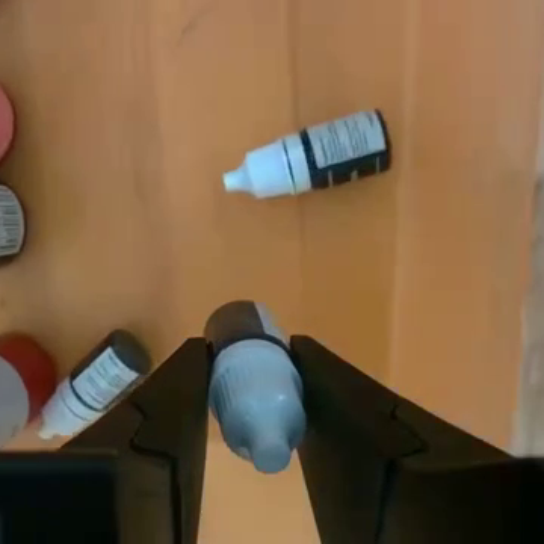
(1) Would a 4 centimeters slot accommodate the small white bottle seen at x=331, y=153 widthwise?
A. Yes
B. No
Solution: A.
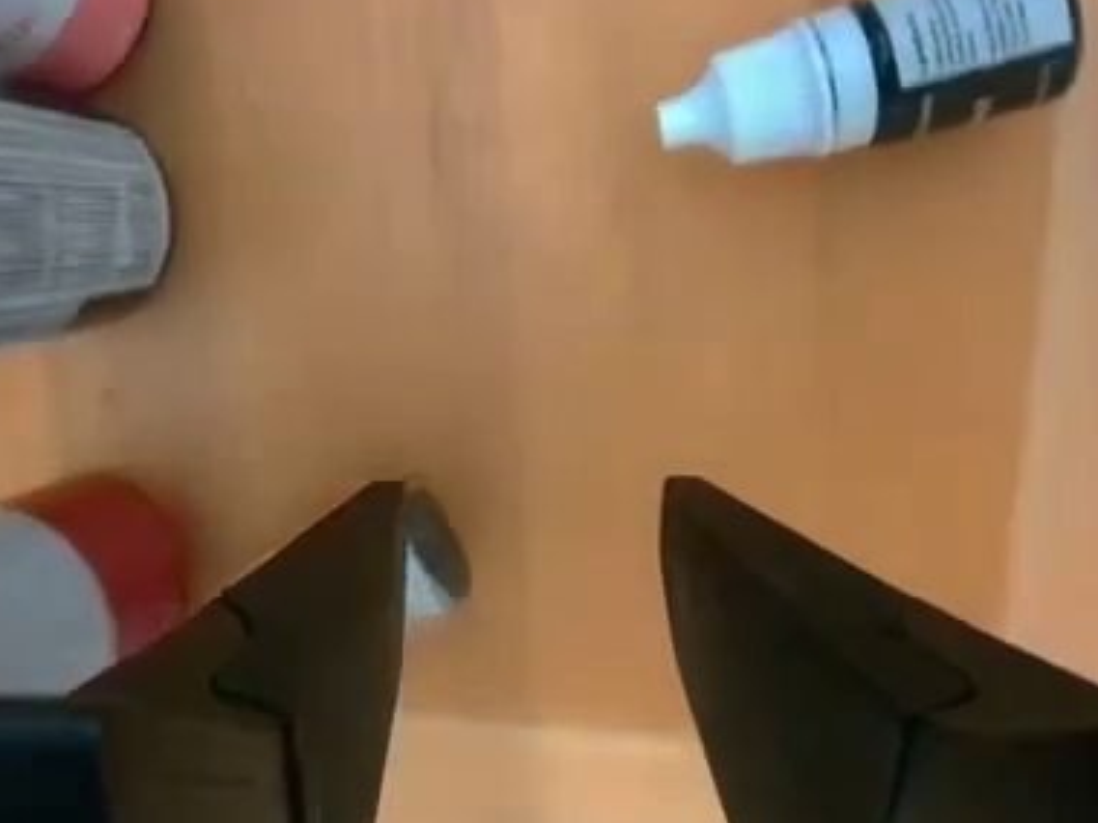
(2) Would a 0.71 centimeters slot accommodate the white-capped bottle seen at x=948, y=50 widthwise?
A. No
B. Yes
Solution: A.
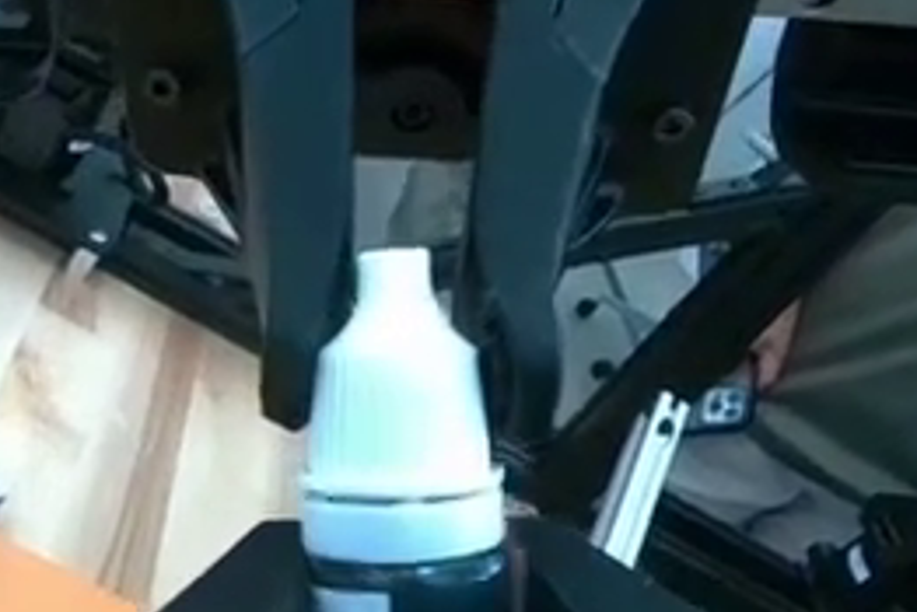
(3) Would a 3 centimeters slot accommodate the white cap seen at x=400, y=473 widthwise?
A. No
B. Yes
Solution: B.
